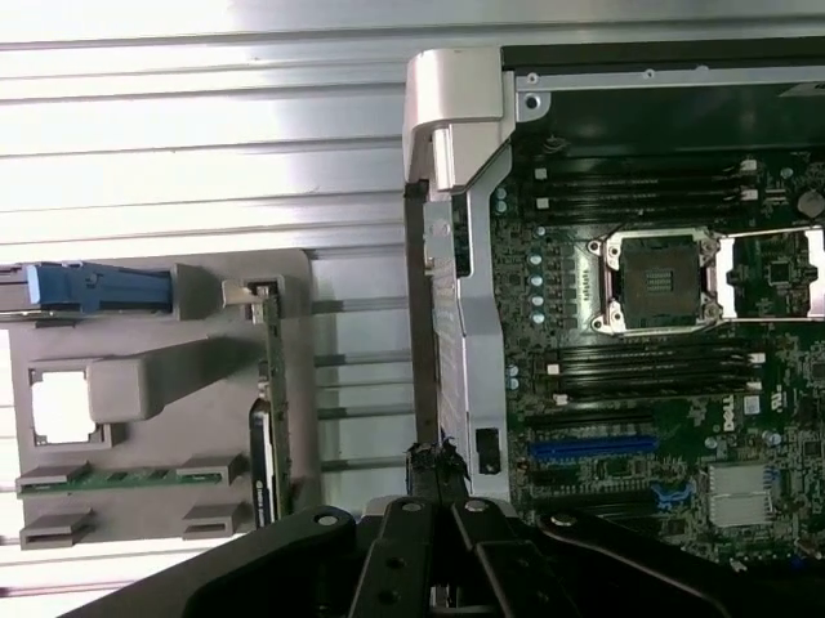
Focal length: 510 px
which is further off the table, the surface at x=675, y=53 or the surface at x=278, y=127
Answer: The surface at x=675, y=53.
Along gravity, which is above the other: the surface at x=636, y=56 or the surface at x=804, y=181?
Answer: The surface at x=636, y=56.
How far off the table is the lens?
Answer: 37.7 cm.
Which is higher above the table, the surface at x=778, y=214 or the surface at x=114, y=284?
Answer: The surface at x=114, y=284.
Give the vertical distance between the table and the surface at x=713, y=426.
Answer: 1.6 cm.
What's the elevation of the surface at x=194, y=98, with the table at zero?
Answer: 0.0 cm.
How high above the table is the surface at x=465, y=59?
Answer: 16.8 cm.
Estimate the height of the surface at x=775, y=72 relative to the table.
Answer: 16.3 cm.
